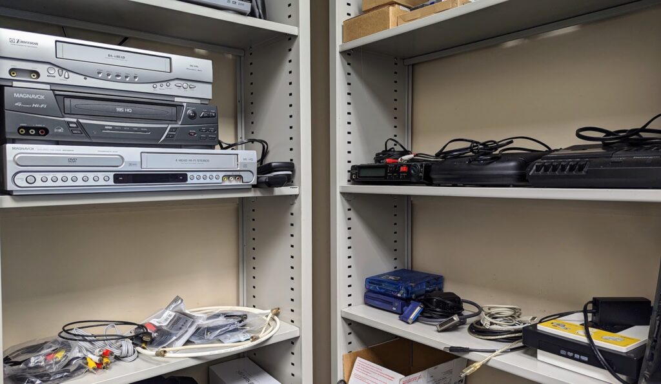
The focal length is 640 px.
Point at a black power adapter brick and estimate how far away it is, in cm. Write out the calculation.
Location: (621, 311)
Edge pixels: (594, 312), (651, 311)
Size in pixels = sqrt((651 - 594)^2 + (312 - 311)^2) = 57 px
Real size ≈ 8.2 cm
Depth = focal length * real size / size in pixels = 640 * 8.2 / 57 = 92.1 cm
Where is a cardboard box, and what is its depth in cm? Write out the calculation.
Location: (402, 364)
Edge pixels: (343, 363), (465, 364)
Size in pixels = sqrt((465 - 343)^2 + (364 - 363)^2) = 122 px
Real size ≈ 23.1 cm
Depth = focal length * real size / size in pixels = 640 * 23.1 / 122 = 121.2 cm
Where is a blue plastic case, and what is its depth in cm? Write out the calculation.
Location: (404, 283)
Edge pixels: (365, 284), (442, 282)
Size in pixels = sqrt((442 - 365)^2 + (284 - 282)^2) = 77 px
Real size ≈ 14.4 cm
Depth = focal length * real size / size in pixels = 640 * 14.4 / 77 = 119.7 cm
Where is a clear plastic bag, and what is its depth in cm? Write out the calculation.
Location: (217, 326)
Edge pixels: (188, 339), (246, 312)
Size in pixels = sqrt((246 - 188)^2 + (339 - 312)^2) = 64 px
Real size ≈ 10.8 cm
Depth = focal length * real size / size in pixels = 640 * 10.8 / 64 = 108.0 cm
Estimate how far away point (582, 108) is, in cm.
105.8
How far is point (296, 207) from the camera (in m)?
1.133
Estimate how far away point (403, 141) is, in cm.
131.5
